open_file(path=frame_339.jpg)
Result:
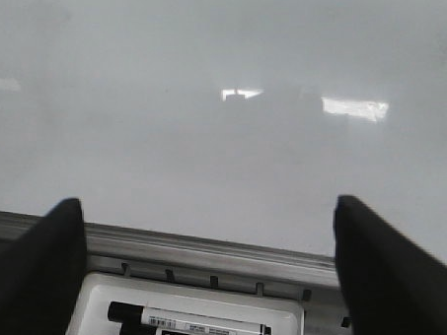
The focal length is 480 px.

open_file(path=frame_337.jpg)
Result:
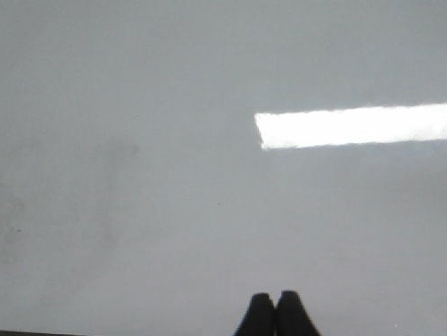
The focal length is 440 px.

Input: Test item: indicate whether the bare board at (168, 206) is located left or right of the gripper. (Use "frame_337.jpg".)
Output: left
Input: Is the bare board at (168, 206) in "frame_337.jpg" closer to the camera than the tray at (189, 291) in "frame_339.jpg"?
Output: yes
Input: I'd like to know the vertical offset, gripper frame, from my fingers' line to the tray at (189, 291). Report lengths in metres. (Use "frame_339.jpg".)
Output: down 0.239
